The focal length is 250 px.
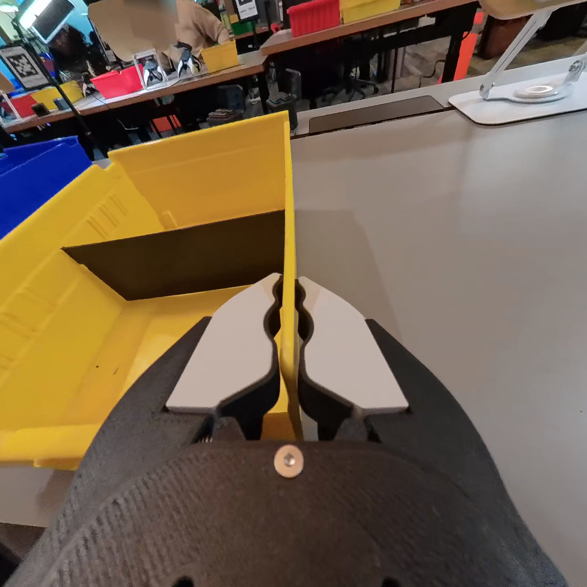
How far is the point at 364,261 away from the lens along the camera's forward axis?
24.5cm

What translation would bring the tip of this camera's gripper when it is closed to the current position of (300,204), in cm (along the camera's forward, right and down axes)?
(19.2, 1.1, -11.4)

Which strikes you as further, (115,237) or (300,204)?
(300,204)

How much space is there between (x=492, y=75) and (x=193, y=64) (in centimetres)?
189.9

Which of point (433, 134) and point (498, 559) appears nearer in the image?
point (498, 559)

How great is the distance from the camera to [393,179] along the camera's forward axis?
1.097ft

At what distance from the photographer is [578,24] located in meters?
2.90

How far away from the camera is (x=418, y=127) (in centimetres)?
42.3

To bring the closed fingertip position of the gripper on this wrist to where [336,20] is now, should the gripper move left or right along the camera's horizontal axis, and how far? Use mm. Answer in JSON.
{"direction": "right", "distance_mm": 221}

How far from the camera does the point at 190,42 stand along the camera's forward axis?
165.0cm

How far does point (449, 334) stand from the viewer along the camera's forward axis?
18.2cm

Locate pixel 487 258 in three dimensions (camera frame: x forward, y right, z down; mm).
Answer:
(220, 174, -32)

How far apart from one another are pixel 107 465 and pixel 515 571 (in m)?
0.08

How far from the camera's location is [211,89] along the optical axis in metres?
1.52

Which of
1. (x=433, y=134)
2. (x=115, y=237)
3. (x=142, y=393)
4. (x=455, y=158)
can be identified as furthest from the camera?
(x=433, y=134)

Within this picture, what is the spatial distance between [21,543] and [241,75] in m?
1.85

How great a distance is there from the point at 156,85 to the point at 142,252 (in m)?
2.00

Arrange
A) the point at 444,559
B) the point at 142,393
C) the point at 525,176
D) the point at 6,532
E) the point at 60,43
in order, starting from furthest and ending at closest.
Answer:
1. the point at 60,43
2. the point at 525,176
3. the point at 6,532
4. the point at 142,393
5. the point at 444,559

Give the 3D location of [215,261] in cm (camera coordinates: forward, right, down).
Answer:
(22.1, -7.0, -2.9)

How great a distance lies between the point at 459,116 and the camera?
16.69 inches

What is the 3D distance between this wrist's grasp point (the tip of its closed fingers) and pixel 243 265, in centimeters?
9.3

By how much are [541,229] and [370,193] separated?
6.89 inches

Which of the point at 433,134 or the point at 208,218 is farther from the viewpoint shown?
the point at 433,134

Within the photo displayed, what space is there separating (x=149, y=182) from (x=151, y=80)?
75.56 inches

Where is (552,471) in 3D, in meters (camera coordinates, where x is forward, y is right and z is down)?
(0.126, 0.133, 0.091)

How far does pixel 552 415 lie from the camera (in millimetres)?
141

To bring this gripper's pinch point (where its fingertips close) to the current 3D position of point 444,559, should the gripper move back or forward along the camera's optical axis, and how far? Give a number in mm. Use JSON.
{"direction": "back", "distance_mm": 106}
